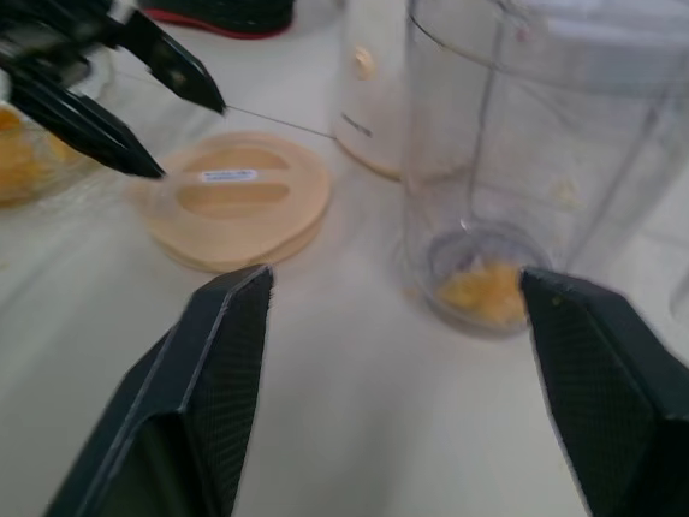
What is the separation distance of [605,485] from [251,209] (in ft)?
0.91

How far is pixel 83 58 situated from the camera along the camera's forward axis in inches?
9.75

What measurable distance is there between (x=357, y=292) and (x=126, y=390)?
9.01 inches

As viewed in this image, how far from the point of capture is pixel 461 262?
9.45 inches

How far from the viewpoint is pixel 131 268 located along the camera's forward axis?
29.8 cm

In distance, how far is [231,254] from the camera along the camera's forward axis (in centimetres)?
28.7

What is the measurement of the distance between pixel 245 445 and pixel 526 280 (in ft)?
0.21

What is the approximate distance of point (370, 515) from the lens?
0.20 m

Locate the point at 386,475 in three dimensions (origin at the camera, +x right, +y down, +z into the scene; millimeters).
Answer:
(19, 96, 210)

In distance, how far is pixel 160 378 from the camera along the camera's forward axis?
6.2cm

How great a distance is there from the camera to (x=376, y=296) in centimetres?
28.4

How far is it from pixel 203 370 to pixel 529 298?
0.221ft

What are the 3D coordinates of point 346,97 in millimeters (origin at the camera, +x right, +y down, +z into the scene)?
(2, -122, 362)

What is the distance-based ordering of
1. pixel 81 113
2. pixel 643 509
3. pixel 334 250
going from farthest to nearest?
1. pixel 334 250
2. pixel 81 113
3. pixel 643 509

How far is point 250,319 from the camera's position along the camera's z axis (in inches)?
3.34

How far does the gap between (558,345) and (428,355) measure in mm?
175

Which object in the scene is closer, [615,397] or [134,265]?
[615,397]

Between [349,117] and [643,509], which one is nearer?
[643,509]

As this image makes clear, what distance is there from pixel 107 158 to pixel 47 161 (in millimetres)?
145

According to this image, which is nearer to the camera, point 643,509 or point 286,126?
point 643,509

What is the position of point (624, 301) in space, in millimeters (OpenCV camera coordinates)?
(44, 7, 74)

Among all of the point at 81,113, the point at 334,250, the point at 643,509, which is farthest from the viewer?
the point at 334,250

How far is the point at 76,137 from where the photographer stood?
223 millimetres
